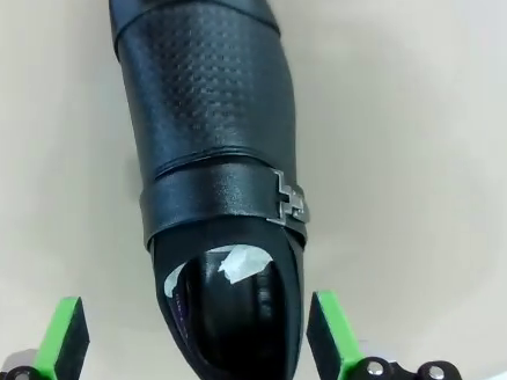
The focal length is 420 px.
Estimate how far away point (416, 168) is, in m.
0.237
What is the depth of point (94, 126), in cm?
24.8
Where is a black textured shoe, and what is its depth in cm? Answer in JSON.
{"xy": [206, 74], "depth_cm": 17.5}
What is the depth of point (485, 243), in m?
0.250
